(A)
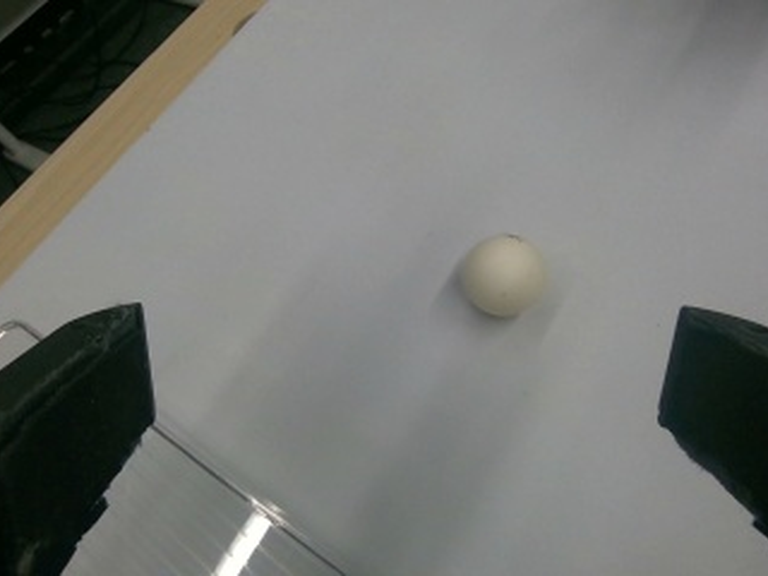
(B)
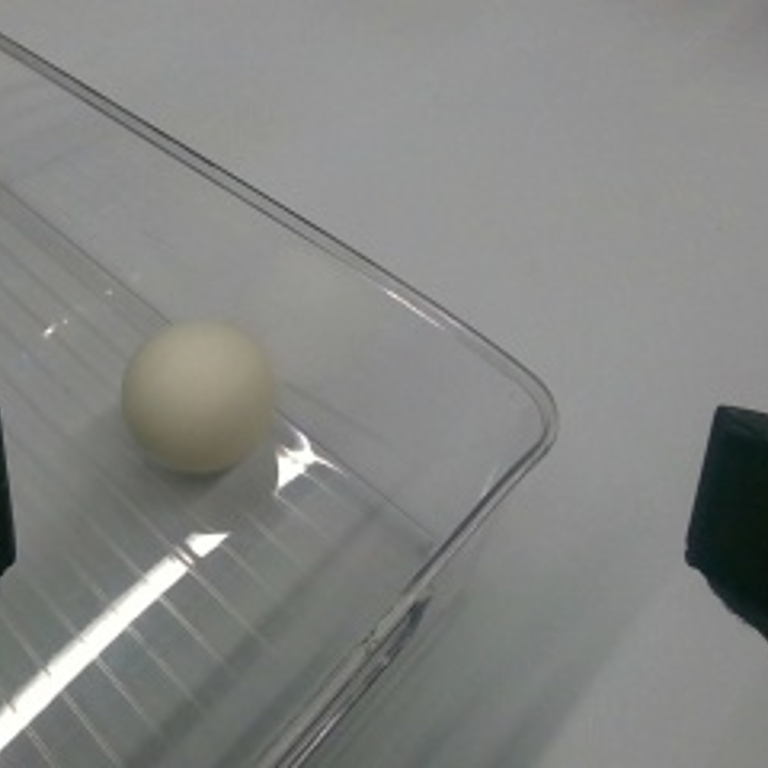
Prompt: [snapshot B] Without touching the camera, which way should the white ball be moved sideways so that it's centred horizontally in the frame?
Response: Right

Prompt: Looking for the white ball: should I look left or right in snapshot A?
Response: Right

